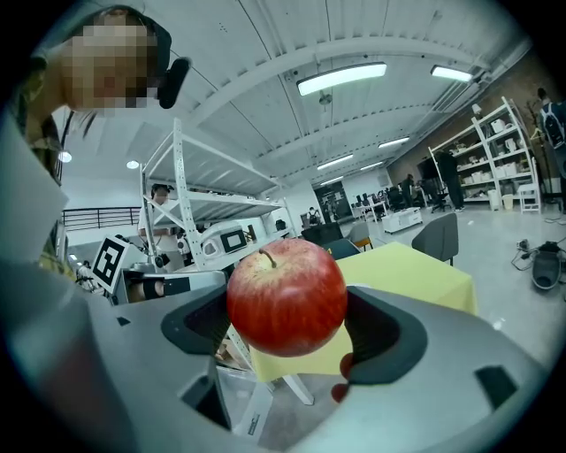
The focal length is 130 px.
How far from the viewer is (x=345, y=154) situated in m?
4.33

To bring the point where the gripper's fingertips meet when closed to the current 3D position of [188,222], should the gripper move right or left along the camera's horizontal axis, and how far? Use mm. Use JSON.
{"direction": "left", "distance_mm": 495}

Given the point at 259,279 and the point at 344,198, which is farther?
the point at 344,198

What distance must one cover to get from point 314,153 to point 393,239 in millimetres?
3200

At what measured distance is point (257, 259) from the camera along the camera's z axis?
0.252ft

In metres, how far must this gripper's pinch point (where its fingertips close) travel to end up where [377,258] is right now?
0.78

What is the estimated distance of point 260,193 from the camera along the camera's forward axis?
261.6 centimetres

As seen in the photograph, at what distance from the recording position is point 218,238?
36.39 inches

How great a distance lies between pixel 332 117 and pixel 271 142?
1.40 metres

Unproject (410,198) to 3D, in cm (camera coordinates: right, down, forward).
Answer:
(447.2, -84.7, 377.1)

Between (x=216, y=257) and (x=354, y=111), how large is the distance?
3.52 metres

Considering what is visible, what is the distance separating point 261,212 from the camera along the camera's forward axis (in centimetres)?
222.3

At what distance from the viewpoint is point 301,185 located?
5.50 meters

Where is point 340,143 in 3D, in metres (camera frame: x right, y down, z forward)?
(1.581, -2.347, 3.516)

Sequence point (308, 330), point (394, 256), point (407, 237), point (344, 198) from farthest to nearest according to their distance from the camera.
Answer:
point (344, 198)
point (407, 237)
point (394, 256)
point (308, 330)

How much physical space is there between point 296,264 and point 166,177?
4.866 feet

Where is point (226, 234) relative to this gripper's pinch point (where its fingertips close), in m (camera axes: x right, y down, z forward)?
(-0.463, 0.041, 0.877)

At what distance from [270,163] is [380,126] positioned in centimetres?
334.0

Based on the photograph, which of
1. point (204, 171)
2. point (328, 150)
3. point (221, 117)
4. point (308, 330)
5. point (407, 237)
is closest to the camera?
point (308, 330)

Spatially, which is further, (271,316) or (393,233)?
(393,233)

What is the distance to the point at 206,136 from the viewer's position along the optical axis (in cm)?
159.9

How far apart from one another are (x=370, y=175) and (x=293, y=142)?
362.9cm

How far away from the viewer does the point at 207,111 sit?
4.026 feet

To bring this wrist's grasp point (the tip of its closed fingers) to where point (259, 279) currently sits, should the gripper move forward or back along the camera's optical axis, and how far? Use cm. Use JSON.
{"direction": "back", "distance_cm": 4.1}

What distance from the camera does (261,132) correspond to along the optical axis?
226.0 centimetres

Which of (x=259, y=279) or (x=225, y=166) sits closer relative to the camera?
(x=259, y=279)

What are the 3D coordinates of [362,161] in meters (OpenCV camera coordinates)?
(2.922, -2.364, 4.553)
